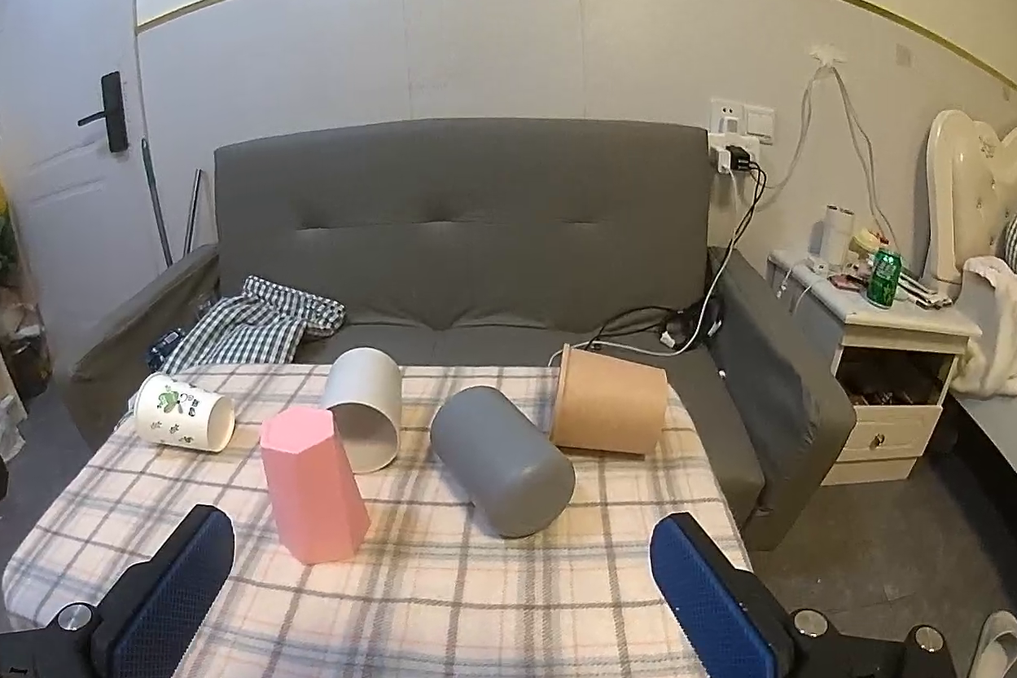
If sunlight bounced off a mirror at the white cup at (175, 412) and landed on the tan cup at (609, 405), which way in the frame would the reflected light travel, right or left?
Right

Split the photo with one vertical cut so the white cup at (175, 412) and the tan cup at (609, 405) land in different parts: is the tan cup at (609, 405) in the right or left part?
Right

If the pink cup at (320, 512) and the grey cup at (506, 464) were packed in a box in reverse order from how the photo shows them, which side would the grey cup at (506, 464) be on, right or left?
Left

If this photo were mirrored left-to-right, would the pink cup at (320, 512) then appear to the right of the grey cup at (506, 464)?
Yes

